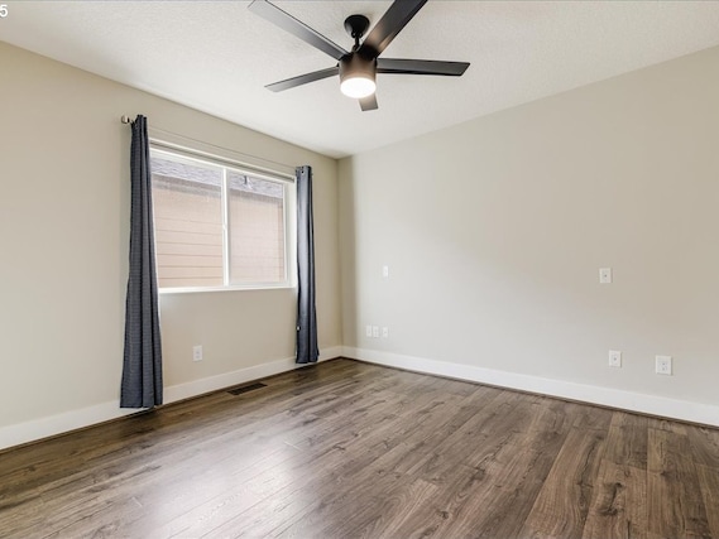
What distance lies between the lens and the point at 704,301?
2428 mm

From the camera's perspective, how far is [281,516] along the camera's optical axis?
154 cm

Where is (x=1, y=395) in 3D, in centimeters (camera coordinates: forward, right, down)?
(212, -218, 77)

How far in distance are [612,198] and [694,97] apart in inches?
30.6

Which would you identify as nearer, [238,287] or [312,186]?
[238,287]

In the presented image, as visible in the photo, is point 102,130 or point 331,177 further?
point 331,177

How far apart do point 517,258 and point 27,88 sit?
3821 mm

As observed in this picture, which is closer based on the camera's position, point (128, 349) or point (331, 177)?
point (128, 349)

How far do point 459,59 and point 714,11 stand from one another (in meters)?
1.39

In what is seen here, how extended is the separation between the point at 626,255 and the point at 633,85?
1263 millimetres

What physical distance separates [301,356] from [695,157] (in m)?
3.69

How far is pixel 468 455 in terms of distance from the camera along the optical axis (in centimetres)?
206

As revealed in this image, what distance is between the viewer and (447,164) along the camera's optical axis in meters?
3.61

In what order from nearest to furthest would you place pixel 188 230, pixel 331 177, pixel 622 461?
pixel 622 461 → pixel 188 230 → pixel 331 177

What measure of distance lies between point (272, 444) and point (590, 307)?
2.58 meters

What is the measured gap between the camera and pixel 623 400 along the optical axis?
269 cm

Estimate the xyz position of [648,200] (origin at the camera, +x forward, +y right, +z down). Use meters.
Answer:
(2.61, 2.10, -0.51)

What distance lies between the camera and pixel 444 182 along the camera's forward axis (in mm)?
3640

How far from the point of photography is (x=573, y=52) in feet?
7.85

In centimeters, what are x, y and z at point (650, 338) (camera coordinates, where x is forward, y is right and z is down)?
(261, 210, 50)

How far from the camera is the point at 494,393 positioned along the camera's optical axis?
311cm

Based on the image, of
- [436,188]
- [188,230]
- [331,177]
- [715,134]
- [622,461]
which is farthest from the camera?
[331,177]

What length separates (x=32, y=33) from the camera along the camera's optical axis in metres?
2.10
